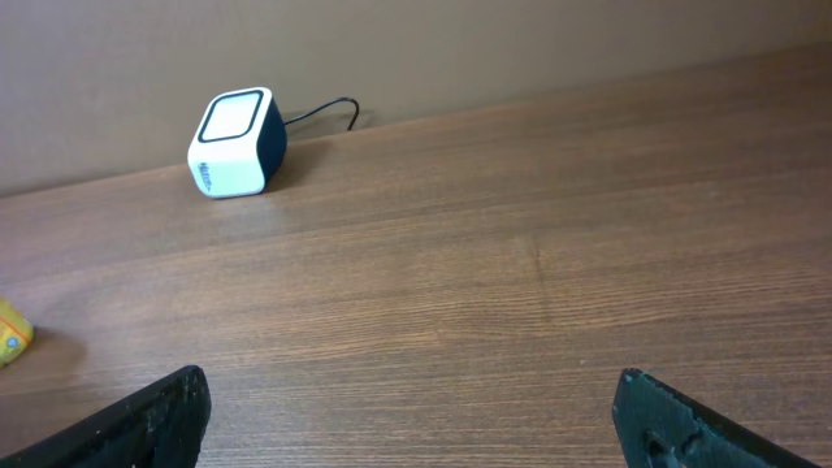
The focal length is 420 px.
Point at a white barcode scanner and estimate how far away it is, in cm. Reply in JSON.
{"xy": [238, 144], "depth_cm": 46.8}
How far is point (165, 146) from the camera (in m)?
0.629
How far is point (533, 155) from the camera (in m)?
0.441
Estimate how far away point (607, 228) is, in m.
0.330
